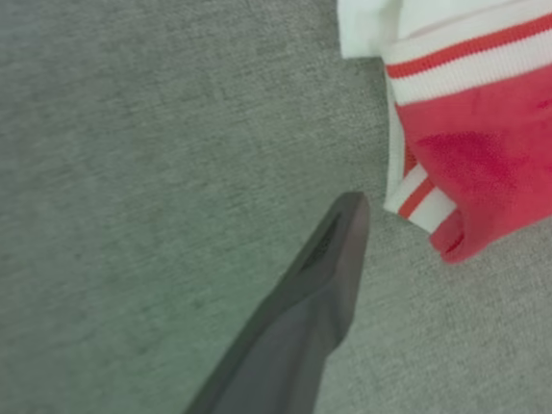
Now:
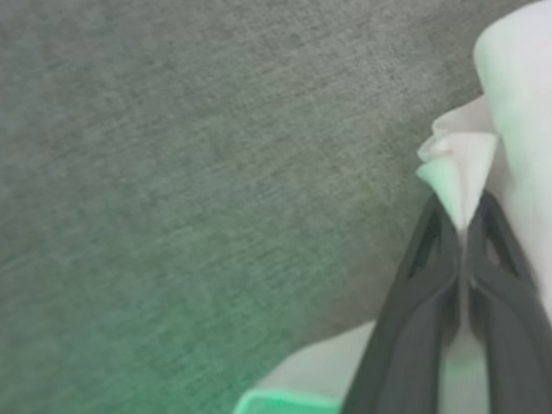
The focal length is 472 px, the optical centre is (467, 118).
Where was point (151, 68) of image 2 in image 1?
out of view
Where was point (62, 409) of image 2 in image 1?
out of view
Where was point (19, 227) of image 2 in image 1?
out of view
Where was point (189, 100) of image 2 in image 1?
out of view
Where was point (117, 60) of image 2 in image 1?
out of view
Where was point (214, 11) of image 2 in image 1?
out of view
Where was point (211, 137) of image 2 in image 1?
out of view
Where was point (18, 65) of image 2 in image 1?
out of view
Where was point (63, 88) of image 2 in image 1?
out of view
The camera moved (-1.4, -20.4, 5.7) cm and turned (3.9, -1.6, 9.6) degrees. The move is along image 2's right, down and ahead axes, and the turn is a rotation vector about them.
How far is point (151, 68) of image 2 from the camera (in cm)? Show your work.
Match in image 1: out of view, so can't triangulate
Estimated depth ~ 10.7 cm
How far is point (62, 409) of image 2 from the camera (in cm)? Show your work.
Match in image 1: out of view, so can't triangulate
Estimated depth ~ 8.9 cm
